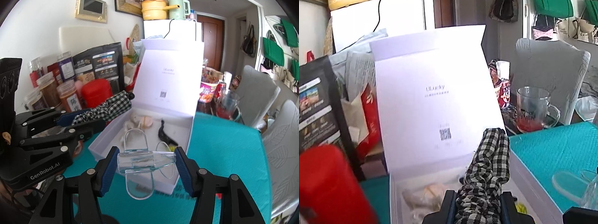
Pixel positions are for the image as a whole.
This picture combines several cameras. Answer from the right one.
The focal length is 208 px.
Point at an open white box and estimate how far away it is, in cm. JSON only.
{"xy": [538, 184], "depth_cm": 29.8}
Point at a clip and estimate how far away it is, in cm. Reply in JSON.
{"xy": [595, 188], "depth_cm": 13.1}
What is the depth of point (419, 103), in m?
0.35
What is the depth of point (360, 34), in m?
0.74
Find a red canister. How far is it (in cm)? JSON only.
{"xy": [332, 195], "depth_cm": 20.2}
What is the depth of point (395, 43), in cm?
33.0
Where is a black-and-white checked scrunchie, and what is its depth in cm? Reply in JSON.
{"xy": [482, 184], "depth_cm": 11.5}
